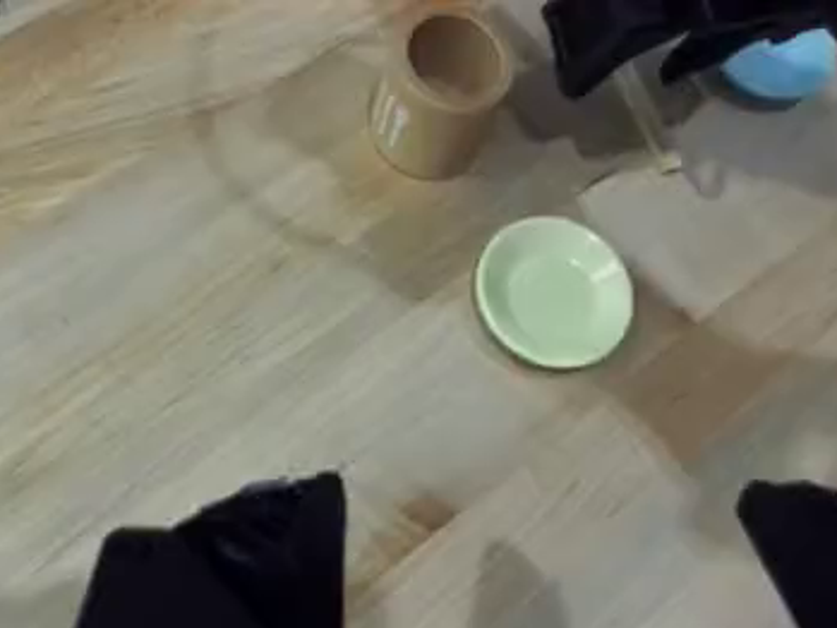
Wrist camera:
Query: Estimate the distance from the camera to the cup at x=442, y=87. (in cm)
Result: Around 41.7 cm.
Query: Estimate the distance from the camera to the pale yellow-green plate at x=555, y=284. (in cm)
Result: Around 43.3 cm.
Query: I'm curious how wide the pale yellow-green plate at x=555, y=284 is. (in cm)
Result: Around 7.9 cm.
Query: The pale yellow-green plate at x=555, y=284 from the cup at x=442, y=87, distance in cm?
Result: Around 10.9 cm.
